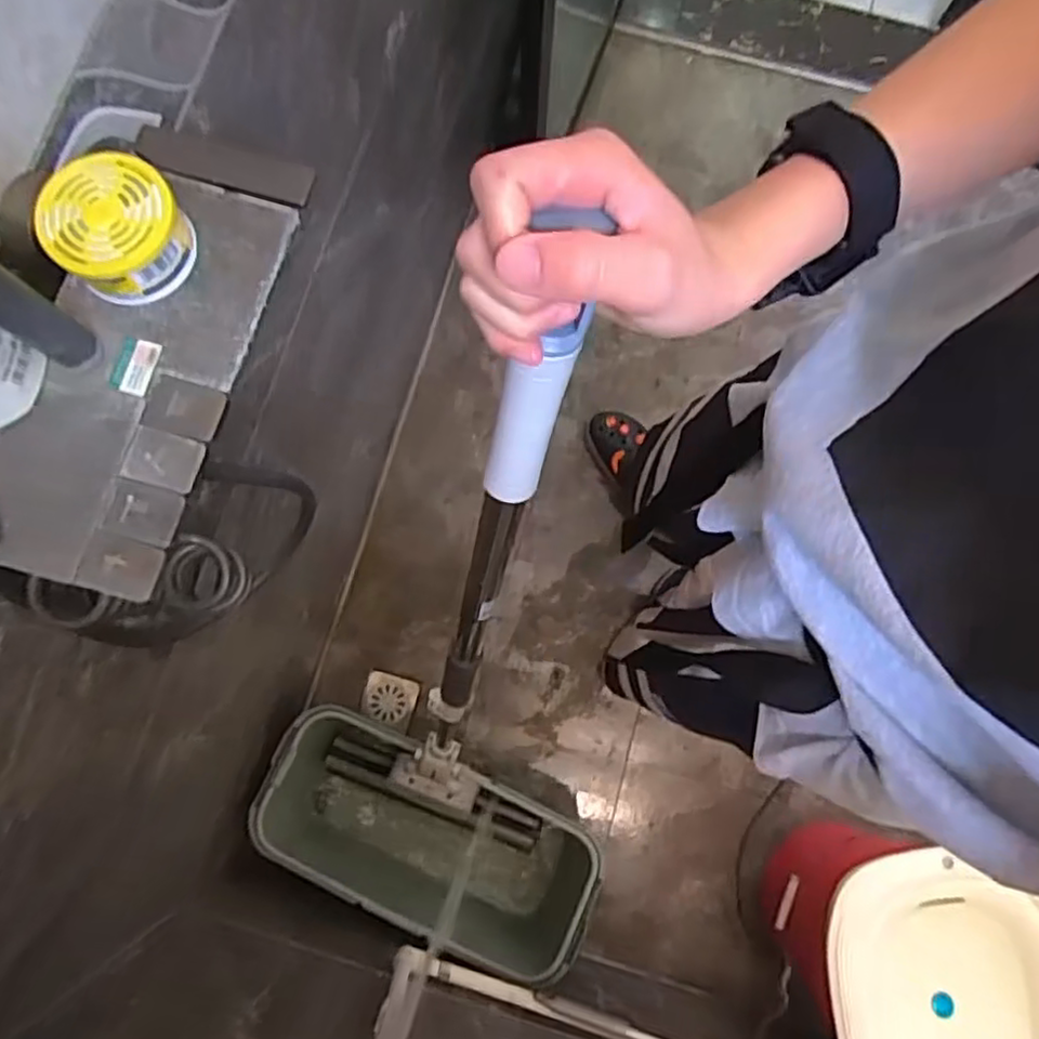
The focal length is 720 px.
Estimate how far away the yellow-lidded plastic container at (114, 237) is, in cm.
38.6
